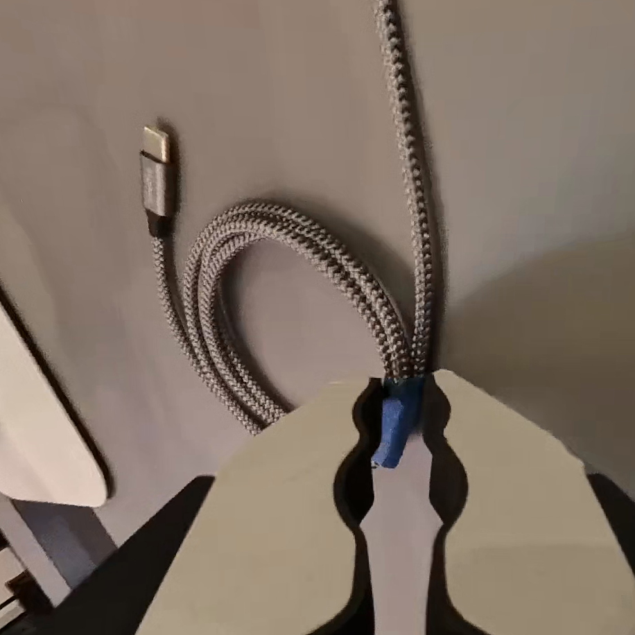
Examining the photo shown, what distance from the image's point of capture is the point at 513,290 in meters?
0.120

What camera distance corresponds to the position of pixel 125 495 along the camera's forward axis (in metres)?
0.285

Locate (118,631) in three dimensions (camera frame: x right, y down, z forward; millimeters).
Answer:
(-24, 39, 67)

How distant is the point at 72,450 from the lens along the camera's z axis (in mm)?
289

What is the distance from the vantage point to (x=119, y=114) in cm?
18.1

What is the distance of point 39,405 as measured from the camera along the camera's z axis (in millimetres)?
288

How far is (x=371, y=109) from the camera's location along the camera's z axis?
129mm

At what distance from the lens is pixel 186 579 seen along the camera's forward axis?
74 mm

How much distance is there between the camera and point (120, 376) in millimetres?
239

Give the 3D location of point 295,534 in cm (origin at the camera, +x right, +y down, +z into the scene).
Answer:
(-0.3, 3.2, 7.9)

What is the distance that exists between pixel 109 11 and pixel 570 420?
15.3 centimetres

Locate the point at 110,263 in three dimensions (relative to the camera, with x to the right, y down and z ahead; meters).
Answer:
(-0.069, -0.015, 0.213)

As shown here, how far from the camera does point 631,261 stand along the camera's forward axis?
103mm
